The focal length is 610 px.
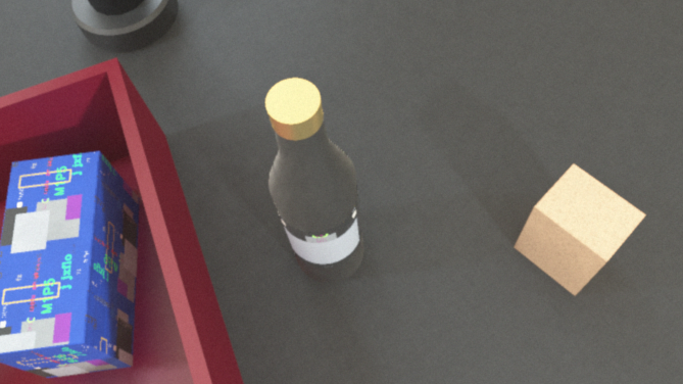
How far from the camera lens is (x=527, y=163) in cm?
56.6

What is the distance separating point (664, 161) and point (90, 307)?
1.648 ft

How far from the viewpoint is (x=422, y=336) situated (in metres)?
0.503

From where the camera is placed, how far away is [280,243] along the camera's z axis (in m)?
0.549

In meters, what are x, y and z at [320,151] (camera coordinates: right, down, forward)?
(-0.013, -0.024, 0.365)

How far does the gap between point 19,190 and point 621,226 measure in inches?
17.99

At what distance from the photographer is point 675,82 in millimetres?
594

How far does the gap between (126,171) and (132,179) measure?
12 mm

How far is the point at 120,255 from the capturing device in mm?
512

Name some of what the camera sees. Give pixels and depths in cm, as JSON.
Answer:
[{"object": "box", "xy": [65, 269], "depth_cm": 45.2}, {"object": "bottle", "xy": [313, 185], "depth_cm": 38.5}]

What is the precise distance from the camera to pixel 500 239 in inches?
21.07

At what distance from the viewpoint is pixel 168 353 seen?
51.0cm

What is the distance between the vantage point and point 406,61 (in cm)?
62.7

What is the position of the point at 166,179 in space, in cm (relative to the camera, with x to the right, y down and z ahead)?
(-14.5, -1.1, 51.4)
